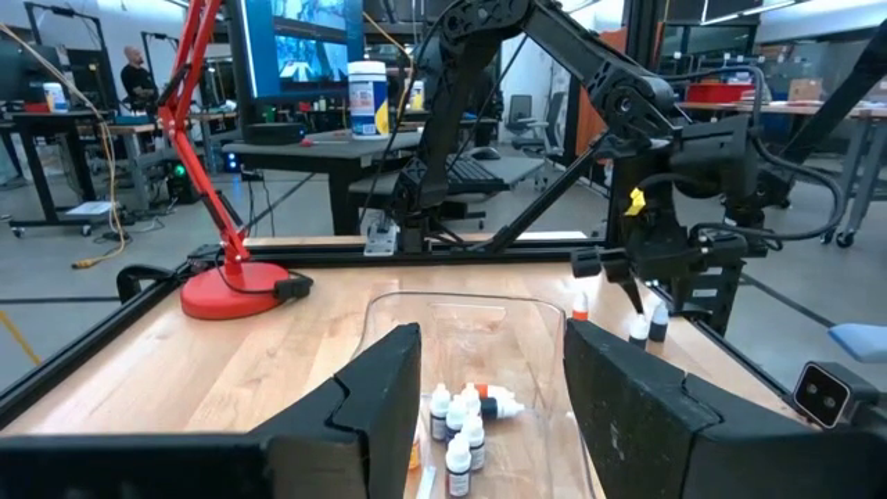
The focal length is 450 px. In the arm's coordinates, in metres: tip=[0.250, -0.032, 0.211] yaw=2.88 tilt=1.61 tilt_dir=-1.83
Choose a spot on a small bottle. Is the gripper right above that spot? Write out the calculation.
Small bottle: pixel (473, 429)
Where the gripper would land: below the picture
Offset right in the picture: about 0.011 m
Offset up in the picture: about 0.194 m
Picture right, in the arm's axes = (cos(yaw), sin(yaw)) = (cos(2.88), sin(2.88)) = (-0.966, 0.259)
Picture up, in the arm's axes = (-sin(yaw), cos(yaw)) = (-0.259, -0.966)
Move = offset right * picture right + offset up * picture up = 0.011 * (-0.966, 0.259) + 0.194 * (-0.259, -0.966) = (-0.061, -0.185) m
New position = tip + move = (0.250, -0.032) + (-0.061, -0.185) = (0.189, -0.217) m
Distance to move = sqrt((-0.061)^2 + (-0.185)^2) = 0.195 m
Lined up (within 0.02 m)? 0.195 >= 0.02, so no
